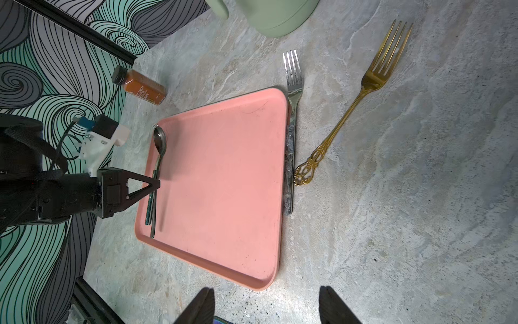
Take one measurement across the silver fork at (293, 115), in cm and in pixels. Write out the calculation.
Actual span ≈ 18.8 cm
Endpoints: (293, 50), (293, 189)
Span in the image = 189 - 50 = 139 px
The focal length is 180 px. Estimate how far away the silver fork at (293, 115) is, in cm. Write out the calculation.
Depth = focal length · actual span / span in the image = 180 · 18.8 / 139 = 24.3 cm
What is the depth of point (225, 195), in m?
0.299
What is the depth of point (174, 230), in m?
0.365
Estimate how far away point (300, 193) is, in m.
0.239
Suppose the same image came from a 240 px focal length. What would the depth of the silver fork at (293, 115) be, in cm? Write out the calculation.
Depth = focal length · actual span / span in the image = 240 · 18.8 / 139 = 32.5 cm
